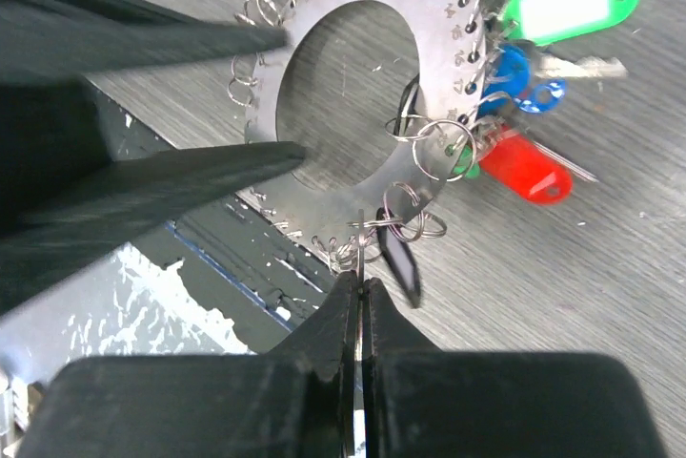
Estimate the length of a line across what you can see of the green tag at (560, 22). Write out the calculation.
Real span ~ 4.4 cm
Edge pixels: (502, 22), (619, 22)
Span in pixels = 619 - 502 = 117 px
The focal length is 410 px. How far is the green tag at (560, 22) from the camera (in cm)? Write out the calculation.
Distance = focal length * real span / span in pixels = 410 * 4.4 / 117 = 15.4 cm
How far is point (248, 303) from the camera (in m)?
0.298
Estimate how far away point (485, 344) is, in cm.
22.8
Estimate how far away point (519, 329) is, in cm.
21.5
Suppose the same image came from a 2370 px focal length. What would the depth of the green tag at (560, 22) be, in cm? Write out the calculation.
Distance = focal length * real span / span in pixels = 2370 * 4.4 / 117 = 89.1 cm
